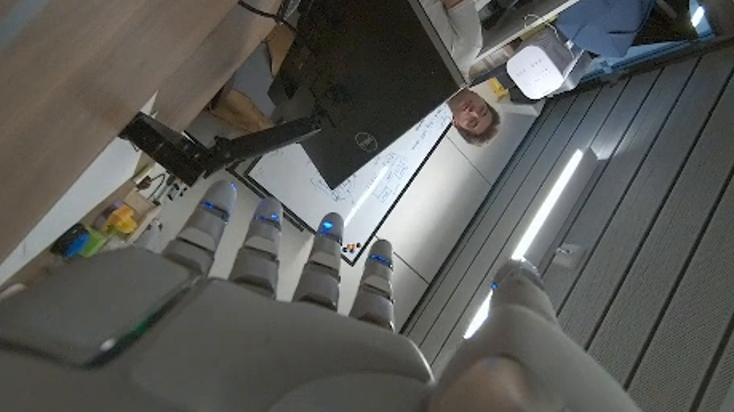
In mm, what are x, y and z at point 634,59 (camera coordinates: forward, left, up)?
(2050, -1588, 801)

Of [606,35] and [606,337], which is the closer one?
[606,337]

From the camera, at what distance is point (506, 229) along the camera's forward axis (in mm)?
2190

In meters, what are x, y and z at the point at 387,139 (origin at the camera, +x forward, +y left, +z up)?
(0.914, -0.055, 0.156)

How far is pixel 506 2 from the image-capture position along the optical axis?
198.3cm

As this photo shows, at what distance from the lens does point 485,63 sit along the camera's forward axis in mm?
2276

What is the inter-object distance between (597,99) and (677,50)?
1.478 ft

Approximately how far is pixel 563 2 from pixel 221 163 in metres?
1.65

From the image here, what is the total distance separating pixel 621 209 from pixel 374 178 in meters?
1.26

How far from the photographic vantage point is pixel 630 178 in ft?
5.50

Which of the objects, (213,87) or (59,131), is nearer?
(59,131)

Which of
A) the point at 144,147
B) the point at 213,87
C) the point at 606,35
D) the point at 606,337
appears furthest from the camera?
the point at 606,35

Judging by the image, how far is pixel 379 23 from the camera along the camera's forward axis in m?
0.77

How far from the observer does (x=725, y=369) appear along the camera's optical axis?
99.8 centimetres

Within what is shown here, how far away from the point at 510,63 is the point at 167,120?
1.72 m

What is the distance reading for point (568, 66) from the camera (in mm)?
1848

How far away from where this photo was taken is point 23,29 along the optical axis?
0.26 metres

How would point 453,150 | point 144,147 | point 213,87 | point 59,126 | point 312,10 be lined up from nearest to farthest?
1. point 59,126
2. point 144,147
3. point 312,10
4. point 213,87
5. point 453,150

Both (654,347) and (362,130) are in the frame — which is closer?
(362,130)

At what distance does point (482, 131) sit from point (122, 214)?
144.6 centimetres

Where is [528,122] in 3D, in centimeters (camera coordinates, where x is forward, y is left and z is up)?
(265.4, -123.3, 58.7)

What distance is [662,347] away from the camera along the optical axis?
3.795 feet

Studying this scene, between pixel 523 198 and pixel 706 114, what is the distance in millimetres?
927
